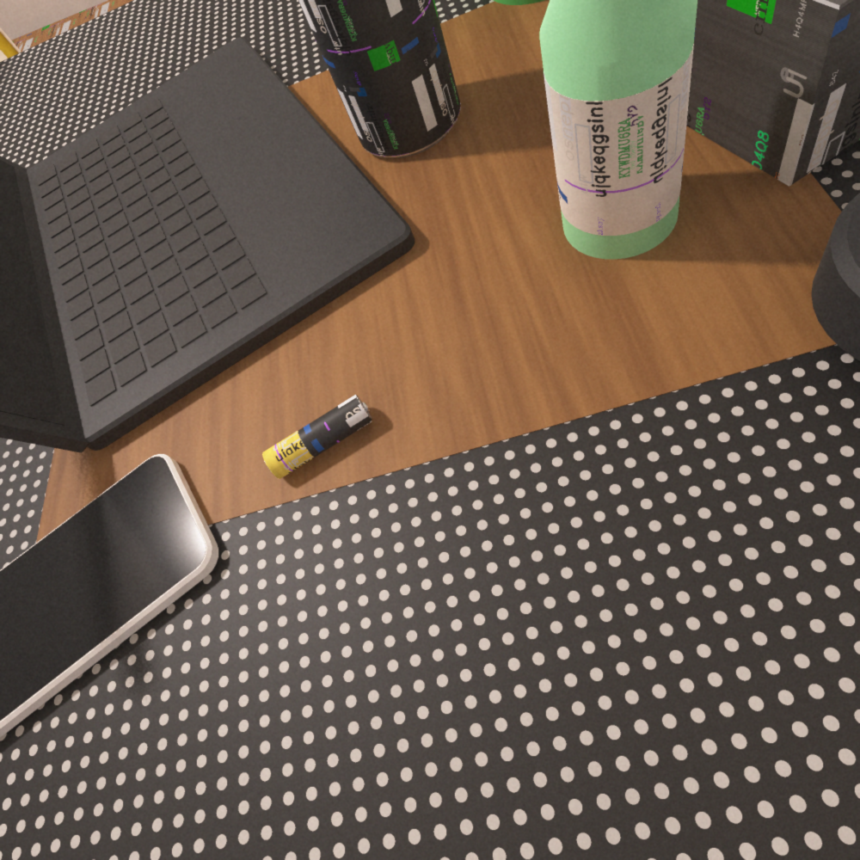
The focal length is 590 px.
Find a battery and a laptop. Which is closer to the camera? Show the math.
Battery: at (317, 437), depth ≈ 26.2 cm
Laptop: at (174, 249), depth ≈ 36.1 cm
Depths: 26.2 < 36.1
Closer to the camera: battery
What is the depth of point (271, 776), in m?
0.213
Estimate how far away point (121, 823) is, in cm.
22.1
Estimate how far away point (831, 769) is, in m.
0.171
